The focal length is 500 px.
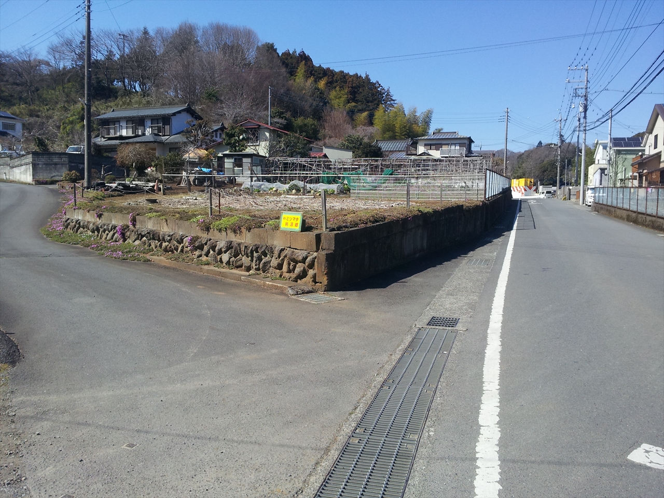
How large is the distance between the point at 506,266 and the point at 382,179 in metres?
12.6

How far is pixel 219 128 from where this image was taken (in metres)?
49.7

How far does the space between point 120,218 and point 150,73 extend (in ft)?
202

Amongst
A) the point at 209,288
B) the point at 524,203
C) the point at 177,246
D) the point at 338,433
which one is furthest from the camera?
the point at 524,203

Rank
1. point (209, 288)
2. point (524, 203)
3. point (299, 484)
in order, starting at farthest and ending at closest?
1. point (524, 203)
2. point (209, 288)
3. point (299, 484)

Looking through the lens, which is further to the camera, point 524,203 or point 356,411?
point 524,203

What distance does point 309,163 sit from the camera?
132ft

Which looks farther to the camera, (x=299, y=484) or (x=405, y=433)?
(x=405, y=433)

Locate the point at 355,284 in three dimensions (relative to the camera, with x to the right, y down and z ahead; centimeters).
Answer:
(46, 71, 992)

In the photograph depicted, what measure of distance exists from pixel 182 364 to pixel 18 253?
1039cm

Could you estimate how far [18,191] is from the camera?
96.2 ft

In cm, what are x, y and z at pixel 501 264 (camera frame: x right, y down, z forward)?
(440, 41, 1295)

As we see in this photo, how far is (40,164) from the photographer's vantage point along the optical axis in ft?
121

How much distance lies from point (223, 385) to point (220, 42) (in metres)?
79.3

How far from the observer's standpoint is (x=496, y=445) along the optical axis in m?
3.94

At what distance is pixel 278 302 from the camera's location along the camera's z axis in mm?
8477

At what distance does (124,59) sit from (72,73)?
329 inches

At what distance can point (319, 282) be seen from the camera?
9.27 meters

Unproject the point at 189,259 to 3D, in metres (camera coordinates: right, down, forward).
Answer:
(-3.36, 0.24, 11.77)

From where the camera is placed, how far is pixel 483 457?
377 cm

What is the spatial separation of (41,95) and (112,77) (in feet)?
34.6

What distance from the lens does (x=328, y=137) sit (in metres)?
72.3

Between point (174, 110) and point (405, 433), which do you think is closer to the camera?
point (405, 433)
